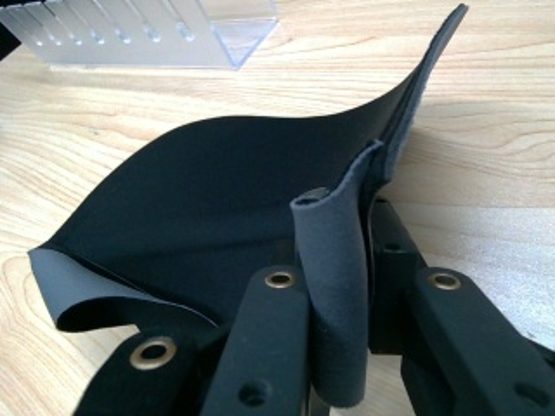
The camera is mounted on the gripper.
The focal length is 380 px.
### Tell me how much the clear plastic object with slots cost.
I can't tell its price from the photo.

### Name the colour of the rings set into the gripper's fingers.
The rings are a brassy gold colour.

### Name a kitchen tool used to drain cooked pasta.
A colander

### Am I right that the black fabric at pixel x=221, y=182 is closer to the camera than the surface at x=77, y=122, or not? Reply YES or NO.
YES

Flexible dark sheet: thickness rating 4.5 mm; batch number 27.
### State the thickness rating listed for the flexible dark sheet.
The listed thickness rating is 4.5 mm.

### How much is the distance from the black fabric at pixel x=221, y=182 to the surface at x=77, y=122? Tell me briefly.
I'd say 20.1 centimeters.

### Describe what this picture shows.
Black gripper fingers are holding a bent, dark sheet of material above a pale wood-grain surface, with a clear plastic object behind it.

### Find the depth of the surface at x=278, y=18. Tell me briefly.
Estimated at 29.9 centimeters.

